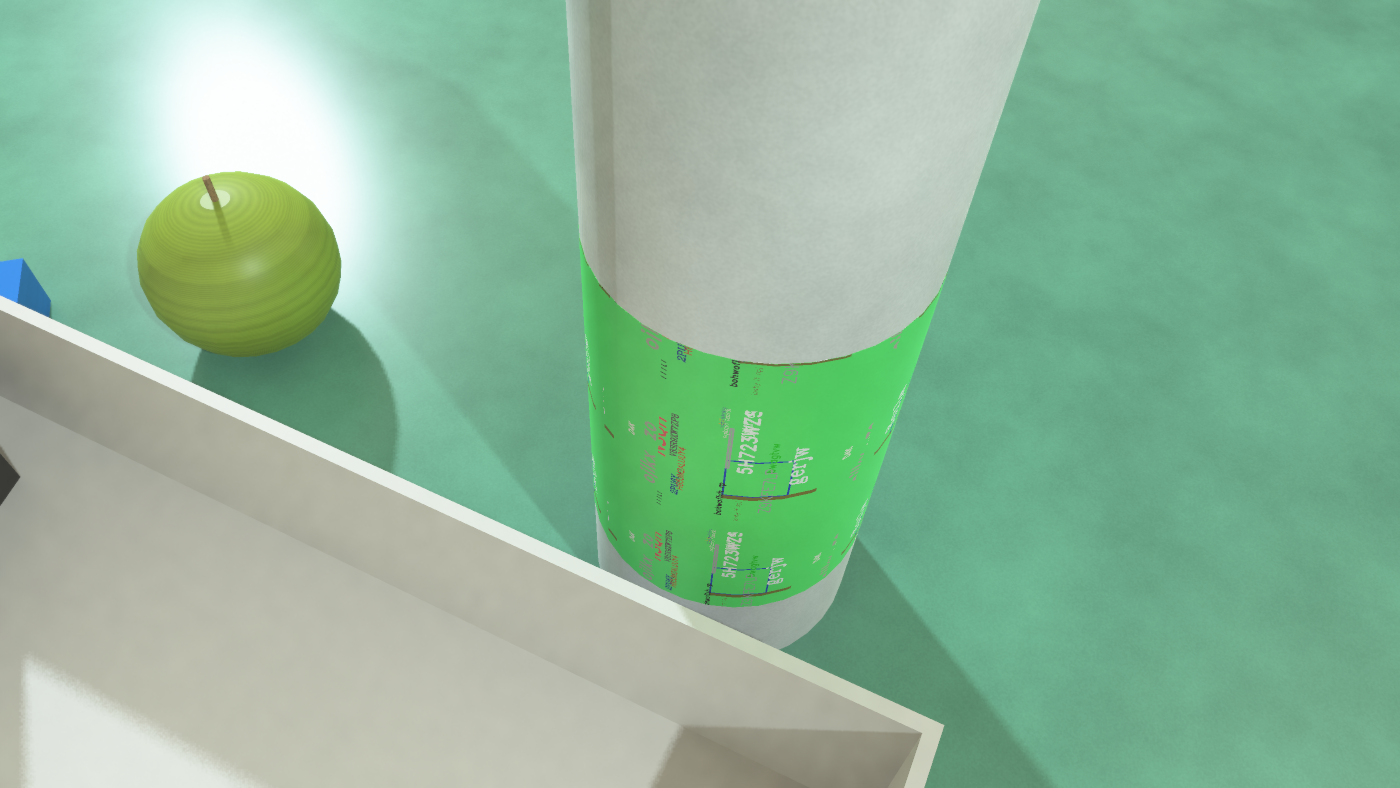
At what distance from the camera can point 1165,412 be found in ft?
1.351

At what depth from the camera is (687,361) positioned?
0.725 feet

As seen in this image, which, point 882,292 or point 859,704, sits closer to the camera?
point 882,292

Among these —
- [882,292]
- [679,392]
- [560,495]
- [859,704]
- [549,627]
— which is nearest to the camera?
[882,292]

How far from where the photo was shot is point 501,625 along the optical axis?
0.327 m

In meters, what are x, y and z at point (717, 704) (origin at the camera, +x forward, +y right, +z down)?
(0.295, 0.005, 0.090)

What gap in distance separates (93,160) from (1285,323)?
540 mm

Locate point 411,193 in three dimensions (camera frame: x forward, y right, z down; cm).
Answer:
(46.8, -13.2, -9.2)

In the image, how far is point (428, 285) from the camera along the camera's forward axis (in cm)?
43.4

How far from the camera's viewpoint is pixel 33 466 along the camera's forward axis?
1.203 feet

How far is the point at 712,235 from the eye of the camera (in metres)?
0.190

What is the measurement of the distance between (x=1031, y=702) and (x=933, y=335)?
0.158m

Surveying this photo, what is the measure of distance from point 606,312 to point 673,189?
5.2cm

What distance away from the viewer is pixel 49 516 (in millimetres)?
355

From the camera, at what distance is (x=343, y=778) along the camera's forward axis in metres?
0.306

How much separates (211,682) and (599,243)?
0.209 m

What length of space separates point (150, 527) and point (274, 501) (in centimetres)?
5.5

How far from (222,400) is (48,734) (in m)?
0.117

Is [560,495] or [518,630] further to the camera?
[560,495]

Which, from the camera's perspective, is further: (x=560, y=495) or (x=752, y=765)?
(x=560, y=495)

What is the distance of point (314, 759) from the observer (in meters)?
0.309

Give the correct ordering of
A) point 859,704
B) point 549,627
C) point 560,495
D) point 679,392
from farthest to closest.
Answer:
point 560,495, point 549,627, point 859,704, point 679,392

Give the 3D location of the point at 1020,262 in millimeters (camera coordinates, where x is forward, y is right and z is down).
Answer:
(460, 144, -59)
